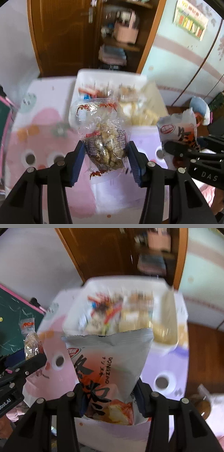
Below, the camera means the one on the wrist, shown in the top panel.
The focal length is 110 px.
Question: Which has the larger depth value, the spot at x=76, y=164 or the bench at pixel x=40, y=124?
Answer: bench at pixel x=40, y=124

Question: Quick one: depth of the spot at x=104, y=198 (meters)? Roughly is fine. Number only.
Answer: 0.23

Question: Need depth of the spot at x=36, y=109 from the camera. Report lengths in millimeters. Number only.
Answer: 357

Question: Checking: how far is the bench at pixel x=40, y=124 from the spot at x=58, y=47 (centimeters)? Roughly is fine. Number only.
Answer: 126

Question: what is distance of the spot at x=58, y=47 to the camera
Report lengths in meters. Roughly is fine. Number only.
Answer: 1.08

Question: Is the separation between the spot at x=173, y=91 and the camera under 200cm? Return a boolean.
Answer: true

